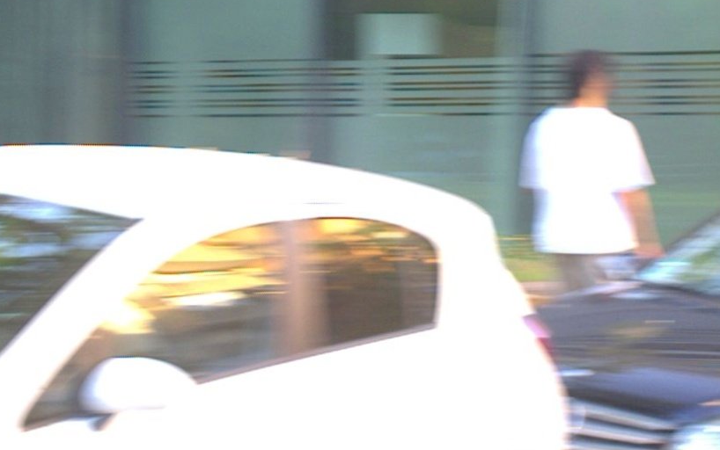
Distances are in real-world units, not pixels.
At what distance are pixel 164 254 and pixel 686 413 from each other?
2.91 meters

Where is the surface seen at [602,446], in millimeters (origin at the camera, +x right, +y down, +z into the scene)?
(834, 760, 10478)

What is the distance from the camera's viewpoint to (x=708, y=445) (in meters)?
10.4

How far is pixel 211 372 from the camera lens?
329 inches

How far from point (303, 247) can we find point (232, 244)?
14.5 inches

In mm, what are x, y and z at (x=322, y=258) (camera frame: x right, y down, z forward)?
(-106, 96, 8601)

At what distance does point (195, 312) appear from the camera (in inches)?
340

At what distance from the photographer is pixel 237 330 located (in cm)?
850

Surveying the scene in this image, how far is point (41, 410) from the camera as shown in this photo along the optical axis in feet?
24.7

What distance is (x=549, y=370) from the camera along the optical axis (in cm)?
940

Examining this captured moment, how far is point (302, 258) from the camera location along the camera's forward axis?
8518mm

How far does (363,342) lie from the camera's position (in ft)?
28.7

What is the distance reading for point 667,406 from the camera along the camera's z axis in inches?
411

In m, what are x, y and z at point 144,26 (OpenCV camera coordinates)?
(-1.92, -1.75, 26.77)

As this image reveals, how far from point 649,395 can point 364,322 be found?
1.87 metres
